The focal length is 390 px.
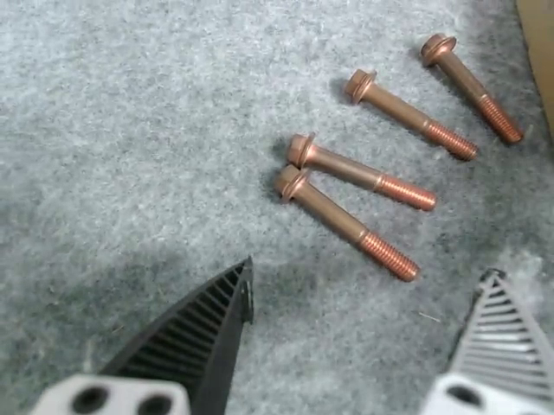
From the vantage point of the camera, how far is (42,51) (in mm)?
240

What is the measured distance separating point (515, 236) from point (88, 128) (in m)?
0.225

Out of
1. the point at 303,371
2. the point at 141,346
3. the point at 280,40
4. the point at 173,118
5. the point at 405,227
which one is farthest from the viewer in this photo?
the point at 280,40

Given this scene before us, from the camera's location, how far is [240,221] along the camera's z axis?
0.188m

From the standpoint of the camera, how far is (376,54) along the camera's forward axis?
0.244 metres

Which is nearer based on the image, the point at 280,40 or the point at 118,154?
the point at 118,154

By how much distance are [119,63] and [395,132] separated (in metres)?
0.168

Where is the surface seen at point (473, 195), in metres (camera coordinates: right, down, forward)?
(0.099, -0.005, 0.198)

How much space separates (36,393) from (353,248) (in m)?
0.144

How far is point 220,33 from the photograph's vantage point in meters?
0.251

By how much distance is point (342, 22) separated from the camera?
10.15 inches

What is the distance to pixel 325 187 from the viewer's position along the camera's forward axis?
198mm

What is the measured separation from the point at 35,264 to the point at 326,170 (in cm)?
14.2

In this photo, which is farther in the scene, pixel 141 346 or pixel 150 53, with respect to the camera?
pixel 150 53

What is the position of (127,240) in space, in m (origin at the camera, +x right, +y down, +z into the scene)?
(-0.070, 0.016, 0.182)

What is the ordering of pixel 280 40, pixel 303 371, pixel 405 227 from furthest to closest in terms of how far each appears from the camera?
pixel 280 40, pixel 405 227, pixel 303 371

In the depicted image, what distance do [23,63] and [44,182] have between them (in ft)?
0.301

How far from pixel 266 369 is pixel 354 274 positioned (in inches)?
2.21

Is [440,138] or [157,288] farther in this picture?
[440,138]

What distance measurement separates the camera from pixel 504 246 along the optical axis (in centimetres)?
18.6

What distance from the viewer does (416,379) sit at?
159 mm

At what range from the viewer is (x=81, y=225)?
18.5cm

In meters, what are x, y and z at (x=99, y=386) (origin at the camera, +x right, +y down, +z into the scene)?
(-0.033, 0.034, 0.073)
